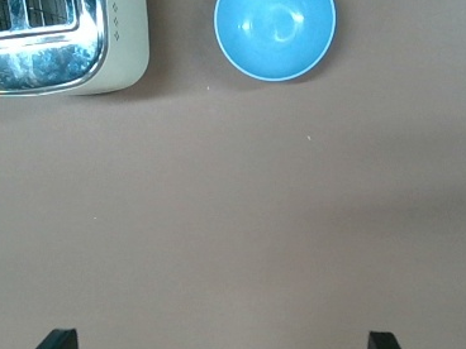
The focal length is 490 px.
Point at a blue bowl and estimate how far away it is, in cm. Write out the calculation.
Position in the image: (276, 13)
Endpoints: (214, 18), (334, 18)
Size in the image = 334 - 214 = 120 px
Actual size: about 13.4 cm
Depth = focal length * actual size / size in the image = 490 * 13.4 / 120 = 54.7 cm
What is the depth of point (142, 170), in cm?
62.6
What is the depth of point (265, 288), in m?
0.64
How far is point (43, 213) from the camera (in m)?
0.64
